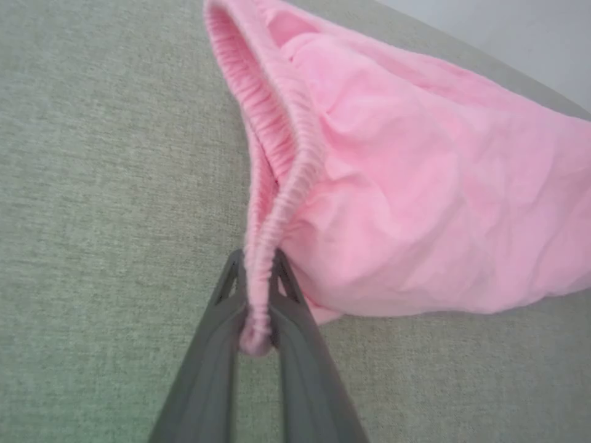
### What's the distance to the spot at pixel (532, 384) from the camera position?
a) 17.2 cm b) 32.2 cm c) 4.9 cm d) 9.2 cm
a)

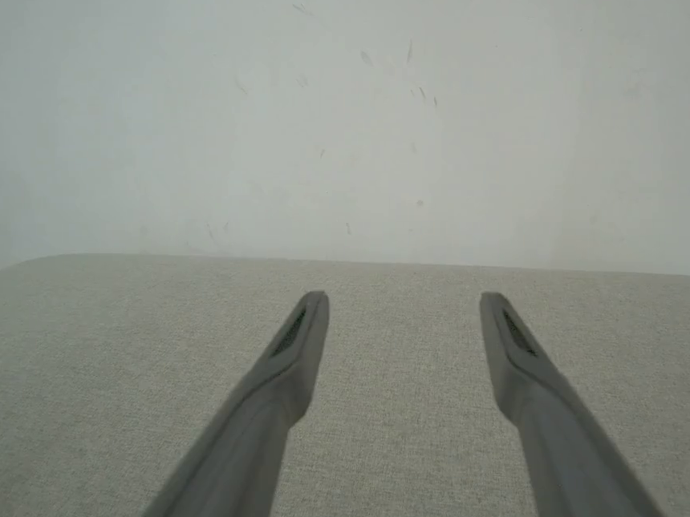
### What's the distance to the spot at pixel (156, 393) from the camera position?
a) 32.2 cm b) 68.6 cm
a)

